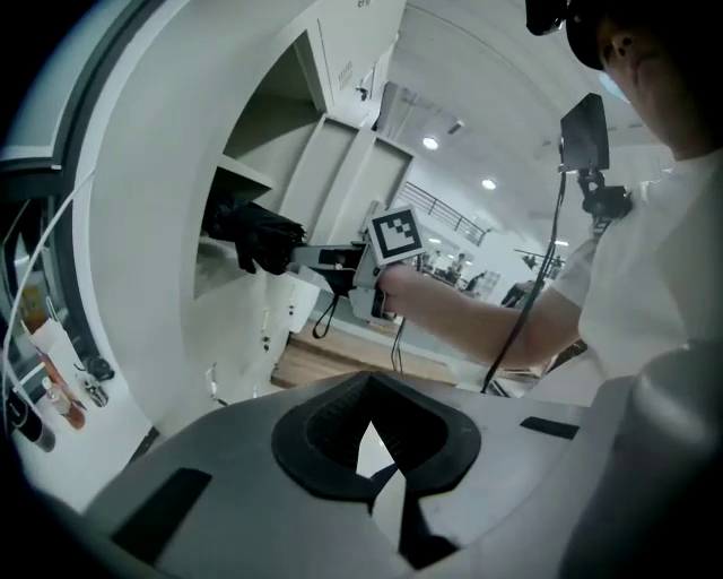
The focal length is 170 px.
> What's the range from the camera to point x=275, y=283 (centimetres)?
Roughly 53.3 cm
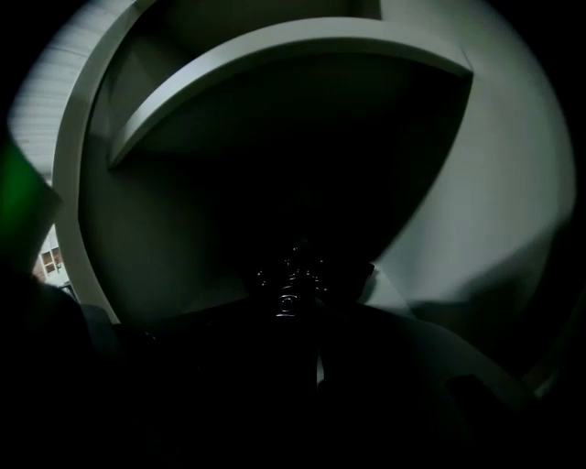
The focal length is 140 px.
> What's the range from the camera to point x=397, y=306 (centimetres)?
Roughly 12.3 cm
